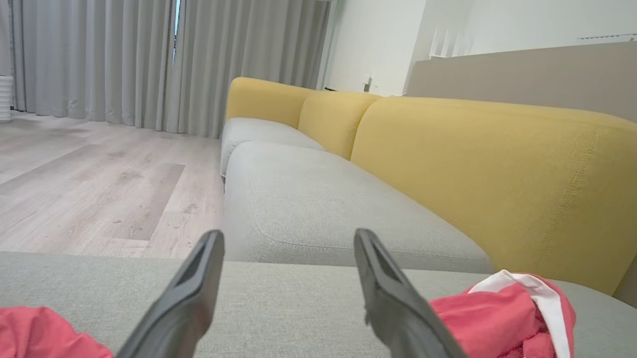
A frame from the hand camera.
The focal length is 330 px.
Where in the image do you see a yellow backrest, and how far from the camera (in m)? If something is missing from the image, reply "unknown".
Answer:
(495, 172), 0.86 m
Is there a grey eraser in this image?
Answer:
No.
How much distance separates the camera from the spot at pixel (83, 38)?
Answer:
It's about 2.97 m away.
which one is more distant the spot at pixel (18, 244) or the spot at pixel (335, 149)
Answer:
Looks like the spot at pixel (335, 149).
